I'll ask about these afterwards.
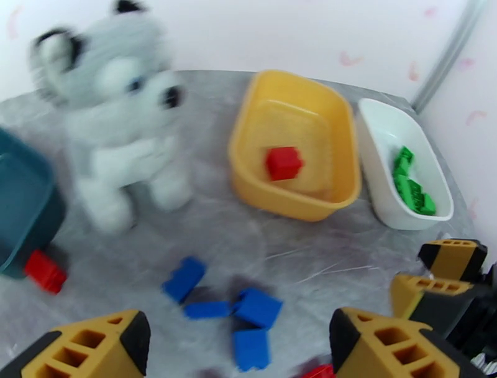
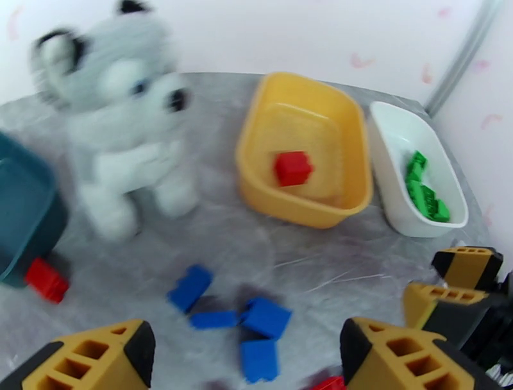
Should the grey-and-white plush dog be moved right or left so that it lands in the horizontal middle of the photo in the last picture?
Right.
